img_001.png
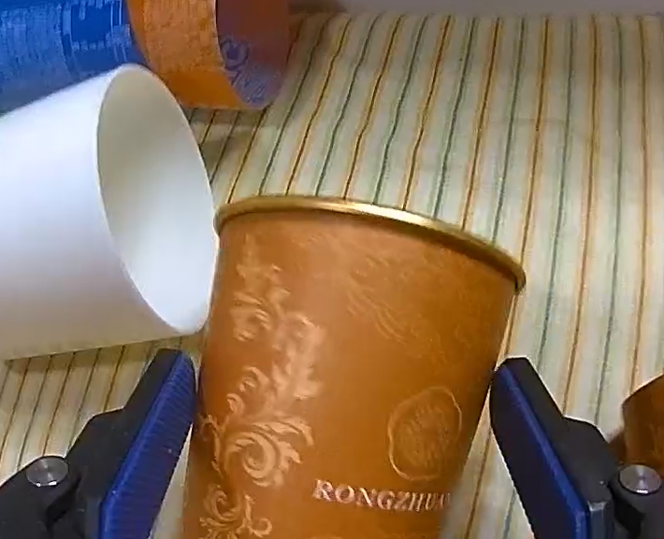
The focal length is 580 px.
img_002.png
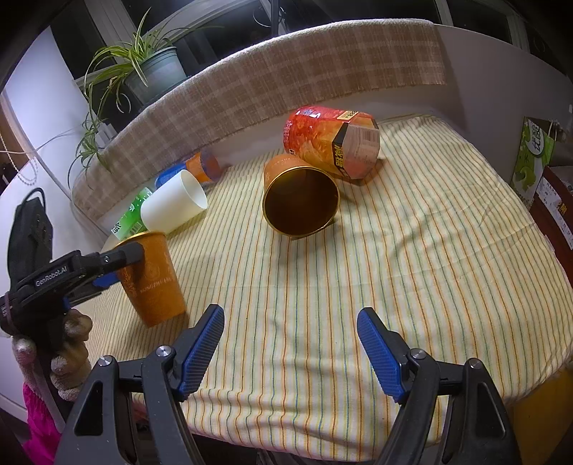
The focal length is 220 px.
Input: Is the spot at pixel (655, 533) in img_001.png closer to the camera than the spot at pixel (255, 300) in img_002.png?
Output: yes
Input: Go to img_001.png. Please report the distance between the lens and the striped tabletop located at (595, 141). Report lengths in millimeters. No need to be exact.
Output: 173mm
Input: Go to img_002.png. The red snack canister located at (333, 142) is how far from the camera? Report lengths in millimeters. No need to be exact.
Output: 204mm
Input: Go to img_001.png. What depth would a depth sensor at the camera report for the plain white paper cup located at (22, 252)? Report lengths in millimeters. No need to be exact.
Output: 121mm
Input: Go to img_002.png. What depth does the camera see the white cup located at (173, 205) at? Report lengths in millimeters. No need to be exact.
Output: 287mm
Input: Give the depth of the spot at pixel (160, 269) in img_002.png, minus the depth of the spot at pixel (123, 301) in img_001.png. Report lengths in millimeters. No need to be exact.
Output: 61mm
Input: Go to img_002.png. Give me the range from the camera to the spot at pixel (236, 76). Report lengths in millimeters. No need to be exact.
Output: 265mm
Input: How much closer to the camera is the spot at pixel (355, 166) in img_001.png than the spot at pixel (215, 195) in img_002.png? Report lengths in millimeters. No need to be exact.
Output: 163mm
